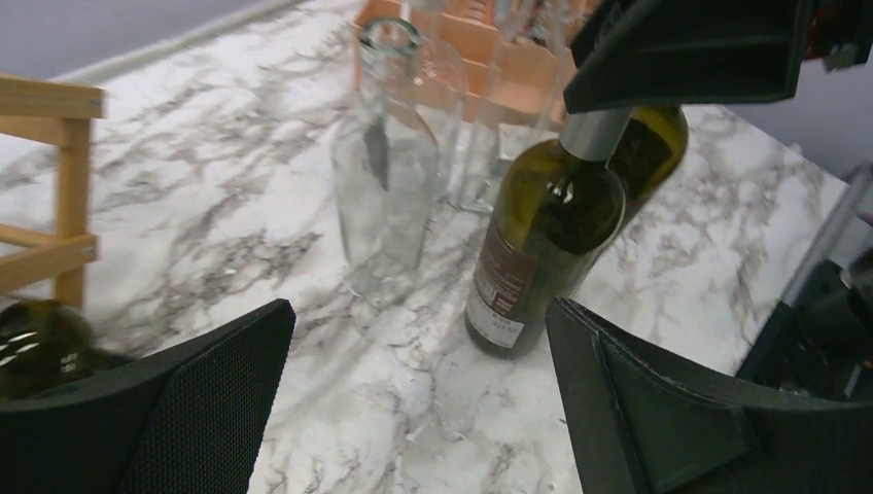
- If this photo were rotated 180 degrees, would the wine bottle at pixel [653, 144] end up right of centre?
= no
- Working leftmost-first in the camera view, which should be grasped before the other, the wine bottle at pixel [653, 144] or the dark bottle at pixel [49, 355]?
= the dark bottle
